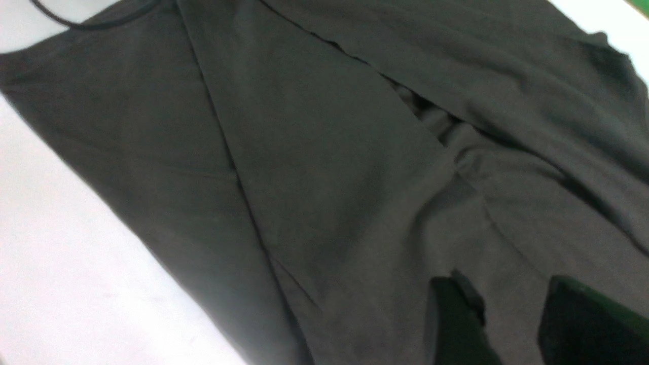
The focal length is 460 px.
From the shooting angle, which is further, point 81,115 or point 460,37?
point 460,37

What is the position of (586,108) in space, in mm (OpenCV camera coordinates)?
(238, -78, 436)

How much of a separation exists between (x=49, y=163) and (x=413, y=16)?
359mm

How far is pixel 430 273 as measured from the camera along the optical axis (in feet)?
1.188

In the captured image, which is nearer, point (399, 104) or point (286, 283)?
point (286, 283)

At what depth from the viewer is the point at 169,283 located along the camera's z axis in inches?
13.42

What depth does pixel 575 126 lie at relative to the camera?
424mm

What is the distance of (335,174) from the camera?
389 mm

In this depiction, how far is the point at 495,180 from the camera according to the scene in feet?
1.332

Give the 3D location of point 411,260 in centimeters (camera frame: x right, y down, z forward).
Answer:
(6.2, 5.6, 36.5)

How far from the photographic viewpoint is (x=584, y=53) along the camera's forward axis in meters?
0.474

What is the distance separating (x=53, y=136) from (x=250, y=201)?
17.0 centimetres

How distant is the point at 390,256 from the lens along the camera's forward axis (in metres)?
0.364

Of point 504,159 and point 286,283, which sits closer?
point 286,283

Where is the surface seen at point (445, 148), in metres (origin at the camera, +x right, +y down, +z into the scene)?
(0.100, -0.038, 0.411)

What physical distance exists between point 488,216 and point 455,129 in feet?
0.281

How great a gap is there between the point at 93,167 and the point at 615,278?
1.426 feet

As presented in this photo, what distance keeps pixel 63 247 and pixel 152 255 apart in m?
0.064

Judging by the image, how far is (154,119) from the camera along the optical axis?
0.393 meters

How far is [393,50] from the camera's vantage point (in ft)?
1.457

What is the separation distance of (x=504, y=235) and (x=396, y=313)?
0.117 metres
